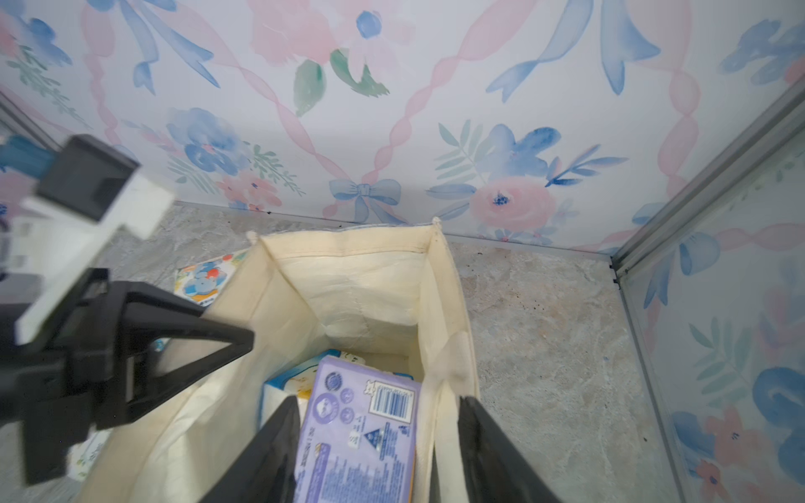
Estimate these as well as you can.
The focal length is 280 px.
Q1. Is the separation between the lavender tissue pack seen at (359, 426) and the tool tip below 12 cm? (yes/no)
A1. no

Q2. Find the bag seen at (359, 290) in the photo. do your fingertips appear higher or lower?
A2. lower

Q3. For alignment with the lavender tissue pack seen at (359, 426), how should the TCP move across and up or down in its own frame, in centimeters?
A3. left by 2.4 cm and down by 14.8 cm

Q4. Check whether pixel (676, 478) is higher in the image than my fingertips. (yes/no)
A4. no

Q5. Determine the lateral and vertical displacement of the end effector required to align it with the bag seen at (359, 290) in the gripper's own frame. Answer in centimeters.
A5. left by 2.9 cm and down by 7.7 cm

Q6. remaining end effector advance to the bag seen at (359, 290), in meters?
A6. 0.184 m

